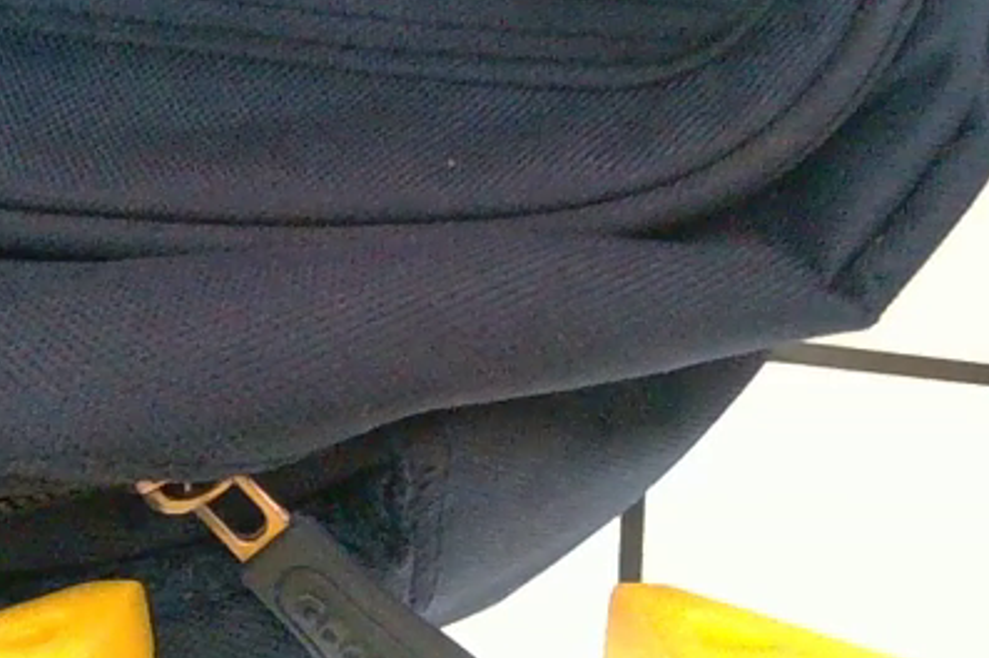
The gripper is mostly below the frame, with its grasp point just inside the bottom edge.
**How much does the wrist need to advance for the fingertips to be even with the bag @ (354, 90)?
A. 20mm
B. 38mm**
B. 38mm

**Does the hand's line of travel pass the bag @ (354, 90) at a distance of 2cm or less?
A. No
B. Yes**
A. No

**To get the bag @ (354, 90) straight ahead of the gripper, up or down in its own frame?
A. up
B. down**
A. up

